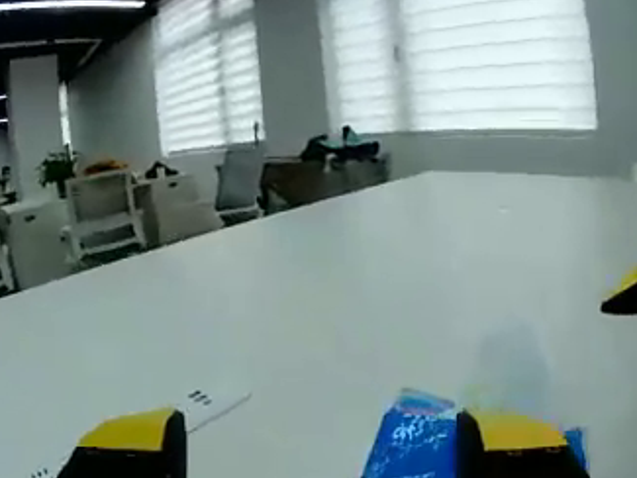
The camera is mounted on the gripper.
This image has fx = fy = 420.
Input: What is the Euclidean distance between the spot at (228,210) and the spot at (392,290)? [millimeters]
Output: 2199 mm
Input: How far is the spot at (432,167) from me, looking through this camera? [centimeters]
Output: 232.2 cm
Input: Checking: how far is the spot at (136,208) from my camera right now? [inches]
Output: 110.0 in
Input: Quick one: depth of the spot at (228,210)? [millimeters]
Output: 2646 mm
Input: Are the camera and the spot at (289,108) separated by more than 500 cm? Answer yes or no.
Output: no
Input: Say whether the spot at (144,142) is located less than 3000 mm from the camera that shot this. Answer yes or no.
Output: no
